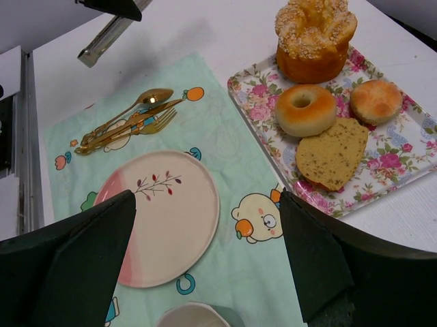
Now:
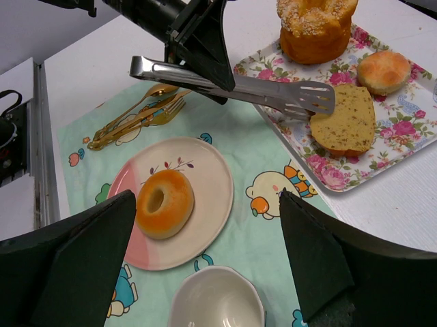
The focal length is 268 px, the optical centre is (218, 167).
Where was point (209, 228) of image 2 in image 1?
[193, 248]
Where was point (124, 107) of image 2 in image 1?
[114, 111]
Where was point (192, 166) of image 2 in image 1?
[179, 182]
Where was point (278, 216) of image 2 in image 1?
[261, 240]
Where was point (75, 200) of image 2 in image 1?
[60, 207]
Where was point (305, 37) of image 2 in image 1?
[301, 59]
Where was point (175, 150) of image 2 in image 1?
[164, 163]
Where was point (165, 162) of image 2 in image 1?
[153, 175]
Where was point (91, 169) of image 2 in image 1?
[77, 174]
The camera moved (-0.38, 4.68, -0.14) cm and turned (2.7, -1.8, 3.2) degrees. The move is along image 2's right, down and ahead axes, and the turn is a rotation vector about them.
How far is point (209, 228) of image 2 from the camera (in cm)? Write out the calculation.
In image 1: (193, 248)
Lens distortion: small
With the camera's turn undone = (193, 248) rotated by (-2.7, 1.8, -3.2) degrees = (206, 263)
Shift in y = 263 - 228 = 35 px
Pixels from centre = 263 - 167 = 96 px
Depth = (focal length · move down - pixels from centre · move ahead) / shift = (268 · 4.68 - 96 · (-0.14)) / 35 = (1254.24 - (-13.44)) / 35 = 1267.68 / 35 = 36.2 cm
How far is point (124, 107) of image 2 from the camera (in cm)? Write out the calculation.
In image 1: (114, 111)
Lens distortion: small
With the camera's turn undone = (114, 111) rotated by (-2.7, 1.8, -3.2) degrees = (122, 130)
Shift in y = 130 - 107 = 23 px
Pixels from centre = 130 - 167 = -37 px
Depth = (focal length · move down - pixels from centre · move ahead) / shift = (268 · 4.68 - (-37) · (-0.14)) / 23 = (1254.24 - 5.18) / 23 = 1249.06 / 23 = 54.3 cm
